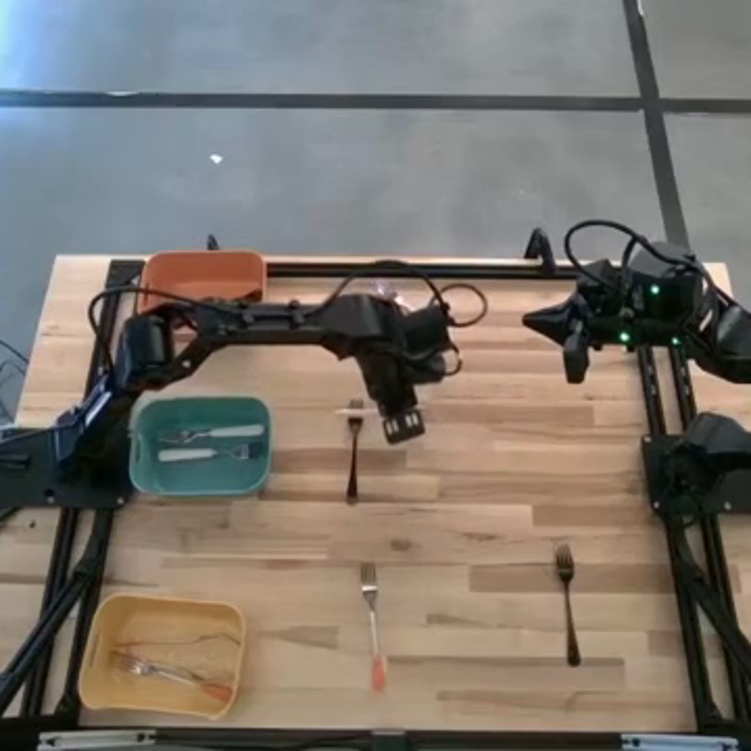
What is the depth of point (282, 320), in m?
0.771
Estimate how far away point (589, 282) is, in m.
0.784
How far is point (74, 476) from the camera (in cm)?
94.4
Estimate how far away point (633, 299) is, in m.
0.817
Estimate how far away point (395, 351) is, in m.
0.842
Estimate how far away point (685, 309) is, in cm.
75.4
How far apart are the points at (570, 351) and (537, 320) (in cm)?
10.3
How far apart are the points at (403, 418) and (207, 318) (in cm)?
32.2
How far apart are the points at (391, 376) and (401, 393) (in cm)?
5.1
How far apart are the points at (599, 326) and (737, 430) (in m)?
0.257
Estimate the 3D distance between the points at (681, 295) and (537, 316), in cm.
19.0
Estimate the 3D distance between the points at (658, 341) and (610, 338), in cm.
5.6
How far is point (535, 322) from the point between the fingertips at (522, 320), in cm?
2.3
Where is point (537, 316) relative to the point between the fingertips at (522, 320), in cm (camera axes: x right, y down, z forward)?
1.5, -0.4, -1.8
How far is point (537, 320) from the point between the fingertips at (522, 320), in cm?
2.8
